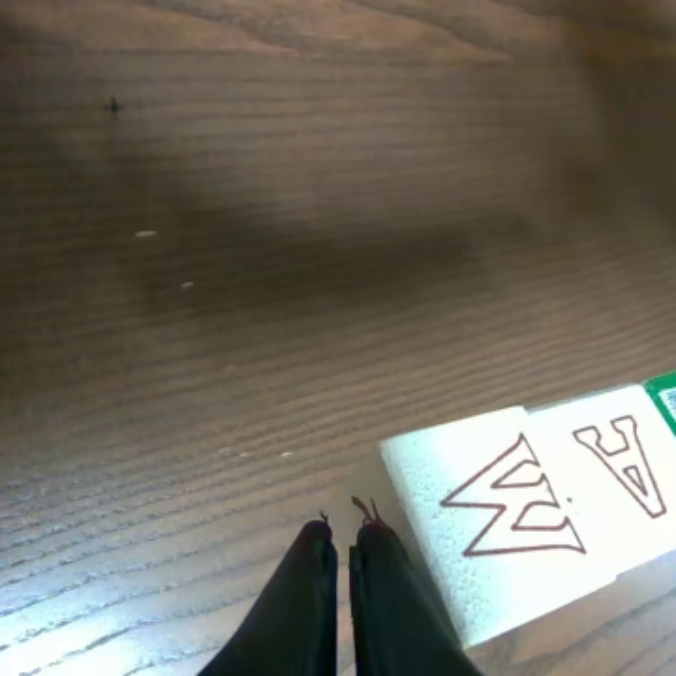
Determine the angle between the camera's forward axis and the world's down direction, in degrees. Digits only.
30
